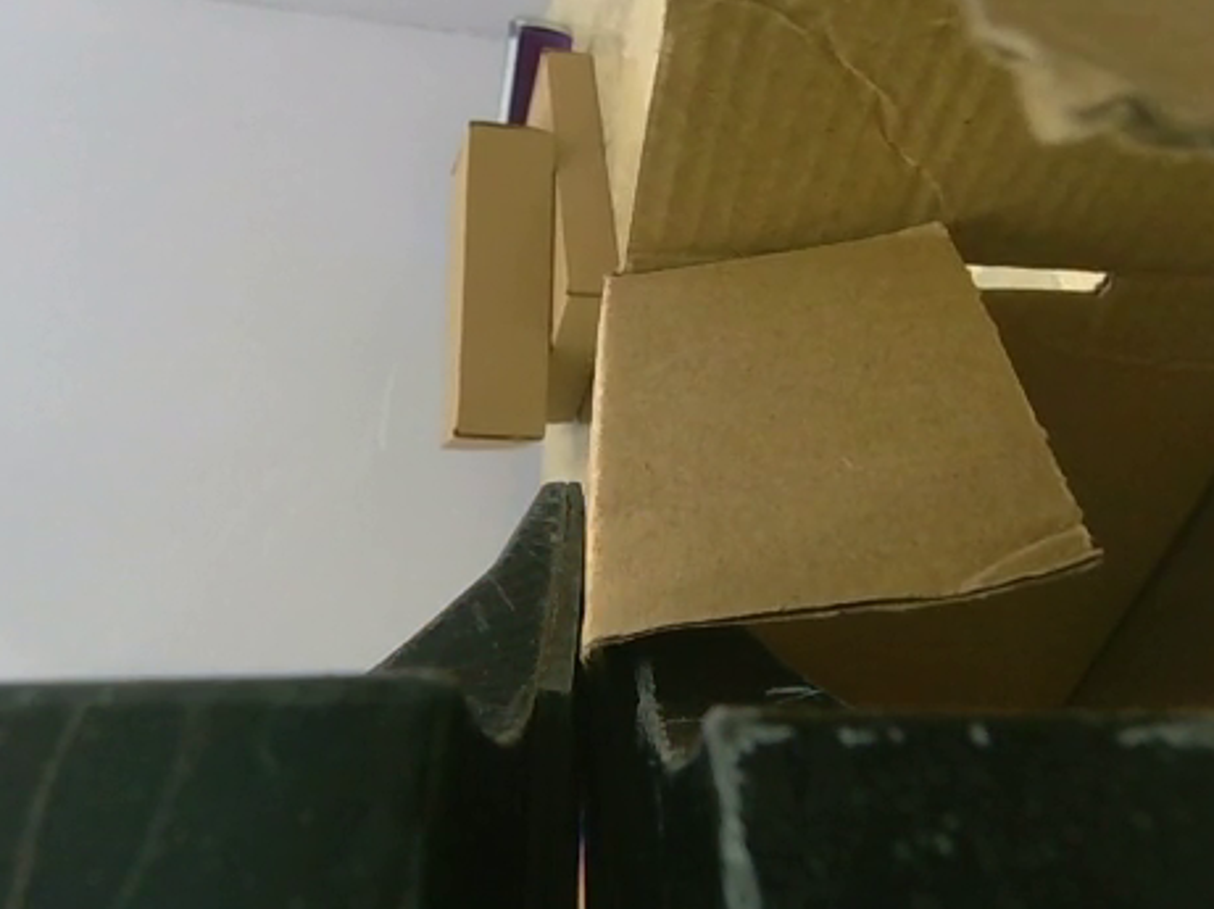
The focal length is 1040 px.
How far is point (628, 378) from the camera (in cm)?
10.8
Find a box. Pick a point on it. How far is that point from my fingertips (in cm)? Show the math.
Where the fingertips would meet: at (593, 509), depth ≈ 14.9 cm
Box: at (504, 172), depth ≈ 59.3 cm
Ahead = object depth − fingertip depth = 59.3 − 14.9 = 44.4 cm
Right of the fingertips ≈ -5.5 cm
Down from the fingertips ≈ -13.9 cm
Distance = √(ahead² + right² + down²) = √(44.4² + (-5.5)² + (-13.9)²) = 46.8 cm
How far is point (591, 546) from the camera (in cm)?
9.5
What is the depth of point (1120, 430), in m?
0.149
